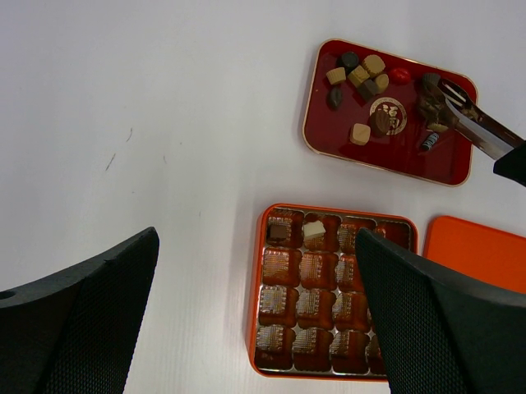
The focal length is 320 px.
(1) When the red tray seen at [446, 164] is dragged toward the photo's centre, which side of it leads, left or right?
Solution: left
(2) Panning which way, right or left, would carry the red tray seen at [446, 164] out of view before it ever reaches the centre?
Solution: left
